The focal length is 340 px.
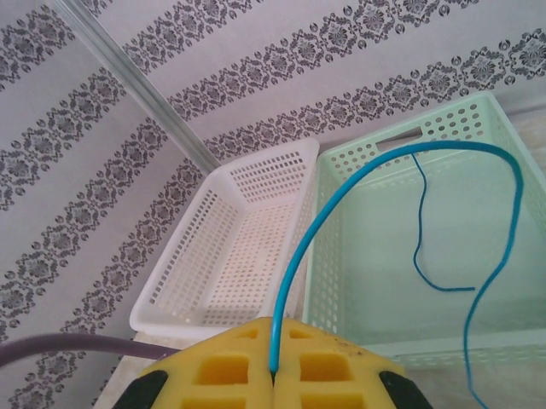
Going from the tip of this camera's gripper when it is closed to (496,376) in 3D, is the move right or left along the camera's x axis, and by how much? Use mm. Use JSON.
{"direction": "right", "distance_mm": 205}

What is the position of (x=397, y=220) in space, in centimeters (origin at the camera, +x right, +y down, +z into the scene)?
(17.8, 1.7, 48.2)

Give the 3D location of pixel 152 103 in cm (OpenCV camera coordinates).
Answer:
(-28.0, -24.3, 77.4)

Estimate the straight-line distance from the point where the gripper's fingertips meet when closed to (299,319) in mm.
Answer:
335

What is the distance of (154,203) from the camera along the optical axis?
77.8cm

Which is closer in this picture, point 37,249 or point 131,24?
point 37,249

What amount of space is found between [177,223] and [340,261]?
0.476 metres

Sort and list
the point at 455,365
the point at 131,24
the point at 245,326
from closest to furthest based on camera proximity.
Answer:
the point at 245,326 → the point at 455,365 → the point at 131,24

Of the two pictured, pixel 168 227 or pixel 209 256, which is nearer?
pixel 209 256

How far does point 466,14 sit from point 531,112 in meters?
0.176

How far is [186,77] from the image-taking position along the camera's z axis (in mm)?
710

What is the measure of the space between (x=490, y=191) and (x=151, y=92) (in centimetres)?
69.9

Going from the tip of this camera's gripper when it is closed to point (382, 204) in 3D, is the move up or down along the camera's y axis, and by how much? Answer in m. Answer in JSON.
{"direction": "up", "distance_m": 0.042}

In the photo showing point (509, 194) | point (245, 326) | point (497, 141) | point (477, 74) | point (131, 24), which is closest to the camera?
point (245, 326)

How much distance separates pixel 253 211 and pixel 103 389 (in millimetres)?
458

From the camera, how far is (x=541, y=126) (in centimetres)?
45.6

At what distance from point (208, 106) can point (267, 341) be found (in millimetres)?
738

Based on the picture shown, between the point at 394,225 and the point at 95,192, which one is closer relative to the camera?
the point at 394,225

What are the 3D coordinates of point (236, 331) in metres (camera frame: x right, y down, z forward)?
(-0.009, 0.030, 0.081)

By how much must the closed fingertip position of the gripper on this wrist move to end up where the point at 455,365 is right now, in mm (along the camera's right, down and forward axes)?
(178, 120, 232)

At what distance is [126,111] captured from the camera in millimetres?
743

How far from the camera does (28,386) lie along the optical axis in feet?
1.845

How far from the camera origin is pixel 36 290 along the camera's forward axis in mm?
582

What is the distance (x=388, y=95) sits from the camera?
1.892 ft

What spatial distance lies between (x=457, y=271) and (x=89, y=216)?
64.4 cm

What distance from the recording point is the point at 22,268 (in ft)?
1.868

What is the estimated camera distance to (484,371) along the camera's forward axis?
31.2cm
